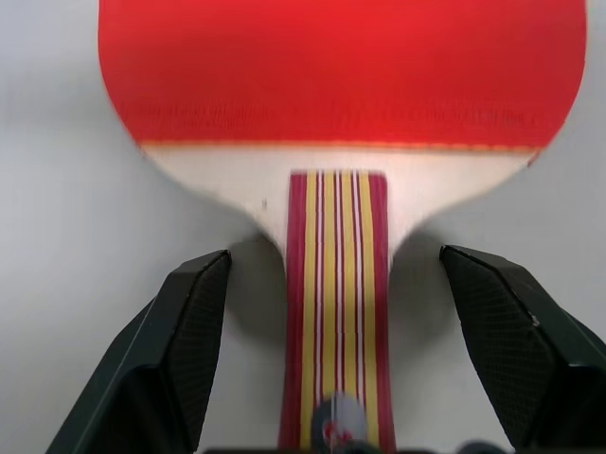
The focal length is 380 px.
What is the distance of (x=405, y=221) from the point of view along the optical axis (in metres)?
0.095

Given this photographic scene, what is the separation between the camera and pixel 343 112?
102 mm

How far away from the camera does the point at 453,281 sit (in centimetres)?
9.5

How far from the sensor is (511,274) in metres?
0.075

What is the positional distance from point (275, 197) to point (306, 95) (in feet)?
0.101

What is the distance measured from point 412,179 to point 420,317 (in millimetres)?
38

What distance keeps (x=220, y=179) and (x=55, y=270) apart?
0.181ft

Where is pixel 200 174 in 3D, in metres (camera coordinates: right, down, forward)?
(-0.026, -0.014, 0.100)

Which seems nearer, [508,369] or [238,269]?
[508,369]

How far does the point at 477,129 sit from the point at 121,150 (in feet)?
0.338

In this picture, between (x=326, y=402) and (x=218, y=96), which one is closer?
(x=326, y=402)

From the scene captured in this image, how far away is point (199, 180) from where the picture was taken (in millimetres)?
100

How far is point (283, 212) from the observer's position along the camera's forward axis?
0.310 ft

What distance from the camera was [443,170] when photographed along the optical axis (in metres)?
0.100

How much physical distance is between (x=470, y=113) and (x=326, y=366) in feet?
0.256

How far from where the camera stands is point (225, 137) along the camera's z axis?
10.1cm

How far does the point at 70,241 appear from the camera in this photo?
107 millimetres

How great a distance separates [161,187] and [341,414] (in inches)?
3.03

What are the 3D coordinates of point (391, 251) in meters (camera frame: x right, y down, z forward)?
(0.022, 0.006, 0.090)

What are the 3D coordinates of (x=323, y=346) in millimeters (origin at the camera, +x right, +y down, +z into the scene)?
(5, 26, 80)
